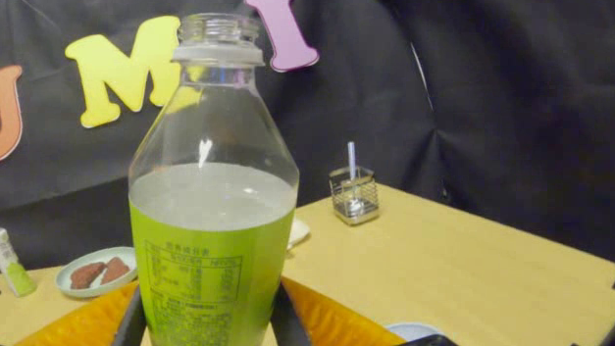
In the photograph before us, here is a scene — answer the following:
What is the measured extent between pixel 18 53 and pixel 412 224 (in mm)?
1058

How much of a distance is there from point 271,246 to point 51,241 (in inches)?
32.90

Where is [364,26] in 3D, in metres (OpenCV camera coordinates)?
(0.225, -0.539, 0.939)

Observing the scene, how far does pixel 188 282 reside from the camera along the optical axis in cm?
8.4

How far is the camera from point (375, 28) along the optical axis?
95.4 centimetres

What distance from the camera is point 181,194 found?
0.266ft

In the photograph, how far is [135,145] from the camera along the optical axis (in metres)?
0.707

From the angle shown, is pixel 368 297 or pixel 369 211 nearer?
pixel 368 297

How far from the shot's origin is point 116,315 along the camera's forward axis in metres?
0.092

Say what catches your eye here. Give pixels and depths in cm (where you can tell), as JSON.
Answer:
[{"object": "clear uncapped bottle", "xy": [211, 211]}, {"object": "white-and-green tube", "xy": [6, 257], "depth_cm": 36.4}, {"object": "small plate", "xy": [99, 271], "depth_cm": 47.9}, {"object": "wooden table", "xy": [457, 271], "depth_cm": 35.6}, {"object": "small clear glass", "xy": [354, 194]}]

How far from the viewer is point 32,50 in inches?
21.44

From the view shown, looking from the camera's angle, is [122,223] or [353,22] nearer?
[122,223]

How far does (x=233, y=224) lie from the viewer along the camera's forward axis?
8.3 centimetres

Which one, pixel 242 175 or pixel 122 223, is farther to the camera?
pixel 122 223

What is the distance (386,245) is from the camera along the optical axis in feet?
1.558

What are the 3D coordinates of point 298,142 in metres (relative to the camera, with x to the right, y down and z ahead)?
(-0.023, -0.097, 0.892)

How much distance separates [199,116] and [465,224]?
0.502 metres

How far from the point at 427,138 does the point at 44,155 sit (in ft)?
3.970
